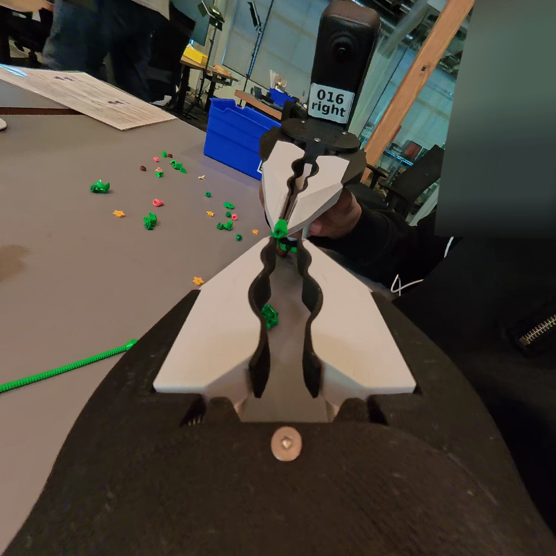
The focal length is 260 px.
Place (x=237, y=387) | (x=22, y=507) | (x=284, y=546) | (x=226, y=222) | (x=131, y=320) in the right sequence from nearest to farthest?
1. (x=284, y=546)
2. (x=237, y=387)
3. (x=22, y=507)
4. (x=131, y=320)
5. (x=226, y=222)

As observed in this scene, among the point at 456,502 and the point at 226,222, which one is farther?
the point at 226,222

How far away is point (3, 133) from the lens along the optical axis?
0.30 meters

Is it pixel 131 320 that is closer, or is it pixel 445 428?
pixel 445 428

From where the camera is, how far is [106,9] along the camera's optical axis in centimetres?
102.9

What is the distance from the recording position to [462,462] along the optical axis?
51 millimetres

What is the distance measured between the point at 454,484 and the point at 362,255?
0.35 metres

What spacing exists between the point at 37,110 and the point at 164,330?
499 millimetres

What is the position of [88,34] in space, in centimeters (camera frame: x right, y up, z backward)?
(-77.4, 100.0, -105.9)

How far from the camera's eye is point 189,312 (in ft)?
0.29

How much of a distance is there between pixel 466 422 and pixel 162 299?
0.21 meters

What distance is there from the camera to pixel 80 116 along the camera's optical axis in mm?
426

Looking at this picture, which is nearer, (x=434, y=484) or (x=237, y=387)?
(x=434, y=484)

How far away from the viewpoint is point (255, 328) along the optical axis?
0.08m

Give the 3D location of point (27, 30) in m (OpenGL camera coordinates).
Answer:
(-1.666, 1.650, -1.739)

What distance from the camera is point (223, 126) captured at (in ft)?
1.63

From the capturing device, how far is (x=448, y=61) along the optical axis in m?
4.44

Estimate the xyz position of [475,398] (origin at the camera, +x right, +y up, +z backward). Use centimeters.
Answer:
(4.7, -2.8, -6.1)

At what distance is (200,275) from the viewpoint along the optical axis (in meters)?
0.26

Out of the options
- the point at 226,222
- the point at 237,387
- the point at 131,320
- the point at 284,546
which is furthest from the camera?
the point at 226,222

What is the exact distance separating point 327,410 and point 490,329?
0.481ft

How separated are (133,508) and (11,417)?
0.13 meters
